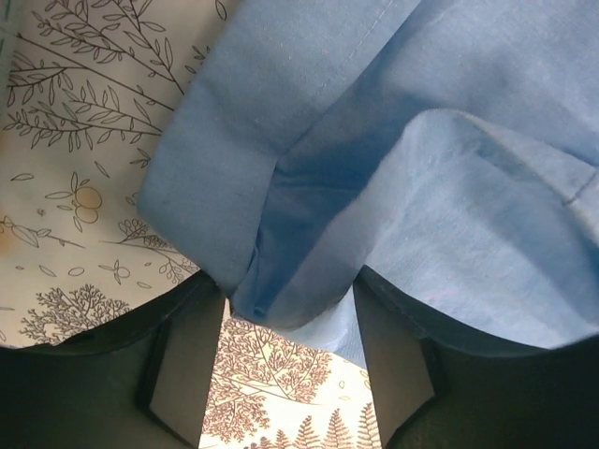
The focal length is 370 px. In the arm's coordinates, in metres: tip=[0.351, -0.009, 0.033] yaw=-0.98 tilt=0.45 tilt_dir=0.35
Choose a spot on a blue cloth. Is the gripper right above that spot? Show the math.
Blue cloth: at (408, 139)
Spot straight below the gripper: (288, 272)
Error right in the picture ~ 0.047 m
Error up in the picture ~ 0.052 m
Picture right, in the arm's axes = (cos(yaw), sin(yaw)) = (cos(-0.98), sin(-0.98)) = (0.557, -0.830)
Picture up, in the arm's axes = (-sin(yaw), cos(yaw)) = (0.830, 0.557)
Move = error right * picture right + error up * picture up = 0.047 * (0.557, -0.830) + 0.052 * (0.830, 0.557) = (0.069, -0.010) m
New position = tip + move = (0.351, -0.009) + (0.069, -0.010) = (0.420, -0.019) m
Length of the move = sqrt(0.069**2 + (-0.010)**2) = 0.070 m
Lined up (within 0.02 m)? 0.070 >= 0.02, so no
